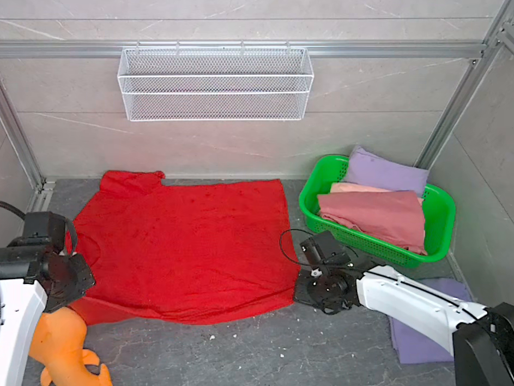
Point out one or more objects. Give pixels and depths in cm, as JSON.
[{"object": "pink folded t shirt", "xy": [396, 219], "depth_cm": 101.4}, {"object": "green plastic basket", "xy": [439, 209], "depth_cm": 105.0}, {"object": "purple t shirt in basket", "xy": [366, 168], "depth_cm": 108.6}]
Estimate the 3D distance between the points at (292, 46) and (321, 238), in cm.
46.7
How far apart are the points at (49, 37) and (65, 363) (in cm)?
73.1
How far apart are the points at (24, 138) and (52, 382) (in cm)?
67.4
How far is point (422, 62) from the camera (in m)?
0.976
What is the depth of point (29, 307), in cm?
48.5
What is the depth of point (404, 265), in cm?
101.9
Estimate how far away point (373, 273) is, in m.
0.630
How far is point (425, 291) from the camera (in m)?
0.558
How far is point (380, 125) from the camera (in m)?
1.107
